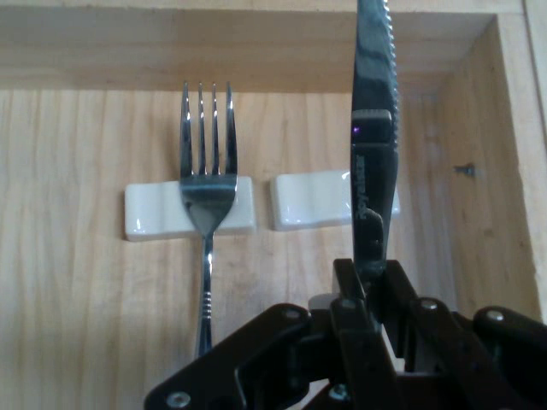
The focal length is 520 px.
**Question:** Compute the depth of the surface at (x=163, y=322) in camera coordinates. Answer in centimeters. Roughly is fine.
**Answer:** 31 centimeters.

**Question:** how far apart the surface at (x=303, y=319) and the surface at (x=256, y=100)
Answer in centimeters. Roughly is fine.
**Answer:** 24 centimeters.

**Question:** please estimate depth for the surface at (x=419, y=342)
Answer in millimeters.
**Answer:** 128 millimeters.

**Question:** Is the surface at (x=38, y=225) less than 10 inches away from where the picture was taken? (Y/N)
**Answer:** N.

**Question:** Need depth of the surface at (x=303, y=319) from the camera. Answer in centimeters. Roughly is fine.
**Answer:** 13 centimeters.

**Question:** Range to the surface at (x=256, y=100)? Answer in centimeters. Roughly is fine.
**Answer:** 35 centimeters.

